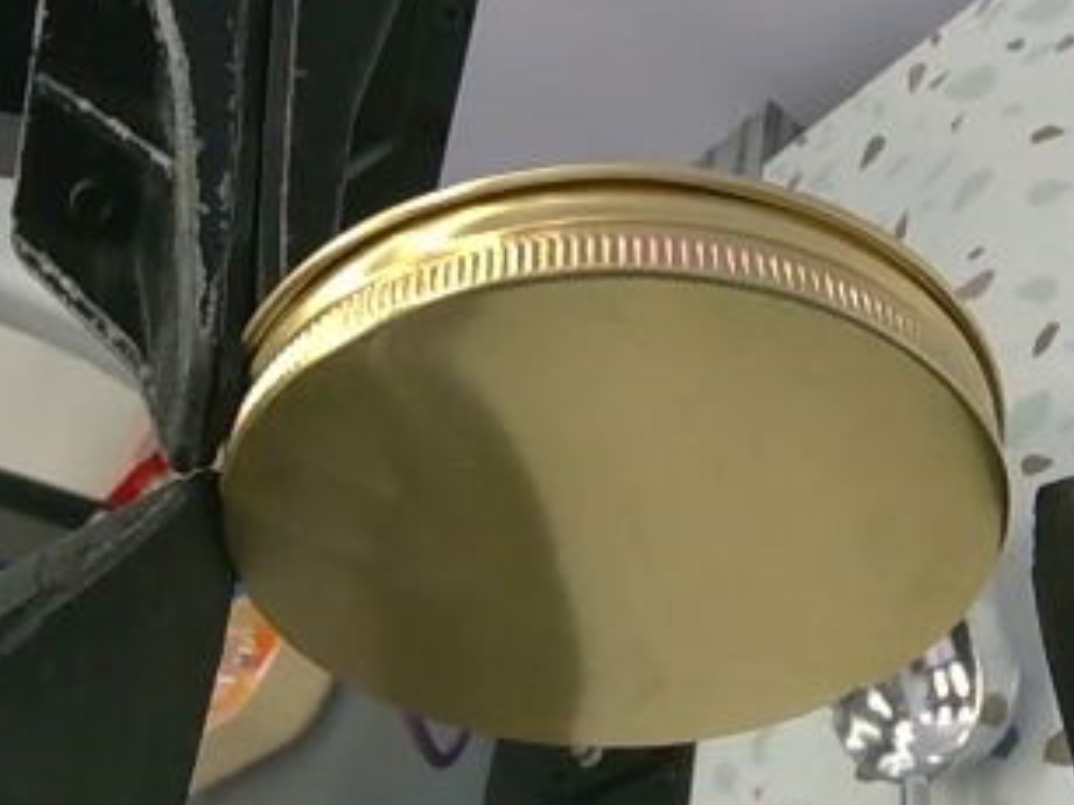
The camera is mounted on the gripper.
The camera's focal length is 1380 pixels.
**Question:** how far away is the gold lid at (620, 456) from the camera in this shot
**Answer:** 12.6 centimetres

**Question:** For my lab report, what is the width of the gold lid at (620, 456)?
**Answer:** 7.2 centimetres

